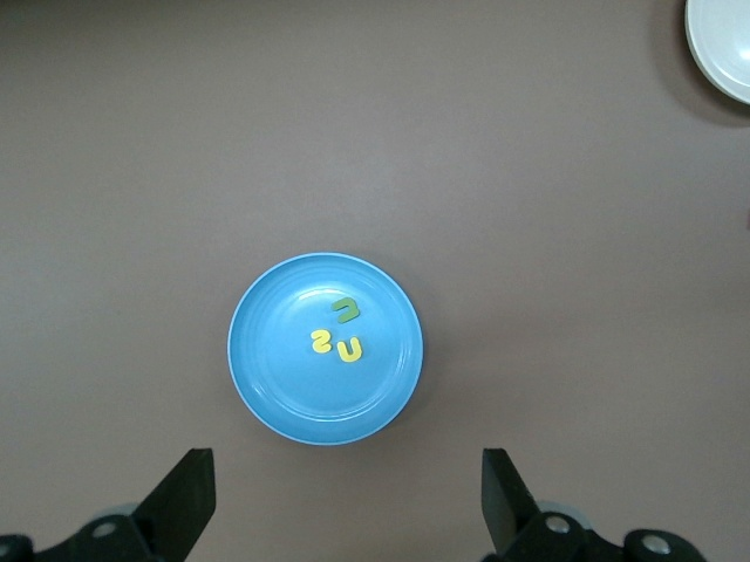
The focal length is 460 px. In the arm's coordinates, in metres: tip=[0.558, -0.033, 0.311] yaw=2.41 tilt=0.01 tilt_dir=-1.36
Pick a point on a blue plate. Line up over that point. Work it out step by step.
Blue plate: pixel (324, 348)
Spot straight below the gripper: (371, 320)
Gap right in the image ≈ -0.050 m
Gap up in the image ≈ -0.028 m
Image right, in the arm's axes = (cos(yaw), sin(yaw)) = (cos(2.41), sin(2.41)) = (-0.744, 0.668)
Image up, in the arm's axes = (-sin(yaw), cos(yaw)) = (-0.668, -0.744)
Move = gap right · image right + gap up · image up = -0.050 · (-0.744, 0.668) + (-0.028) · (-0.668, -0.744) = (0.056, -0.013) m
Goal = tip + move = (0.558, -0.033) + (0.056, -0.013) = (0.614, -0.046) m
Distance to move = √(0.056² + (-0.013)²) = 0.057 m
Lined up before moving (within 0.02 m)? 0.057 ≥ 0.02, so no
